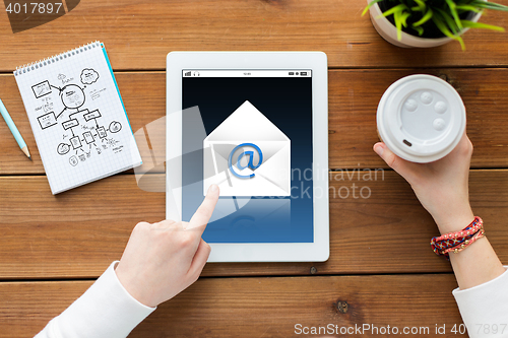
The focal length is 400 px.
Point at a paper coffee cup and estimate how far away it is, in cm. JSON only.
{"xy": [421, 118], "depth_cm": 40.8}
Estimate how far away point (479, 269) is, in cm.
43.5
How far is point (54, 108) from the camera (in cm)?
46.7
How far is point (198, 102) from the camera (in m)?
0.462
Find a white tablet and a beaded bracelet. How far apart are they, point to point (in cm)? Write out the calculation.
White tablet: at (251, 151), depth ≈ 45.7 cm
Beaded bracelet: at (458, 239), depth ≈ 43.7 cm
Difference in the image plane ≈ 24.4 cm
Depth difference = 45.7 - 43.7 = 2.0 cm
Distance = sqrt(difference in the image plane^2 + depth difference^2) = sqrt(24.4^2 + 2.0^2) = 24.5 cm
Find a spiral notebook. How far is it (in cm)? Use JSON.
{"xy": [77, 117], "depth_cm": 46.7}
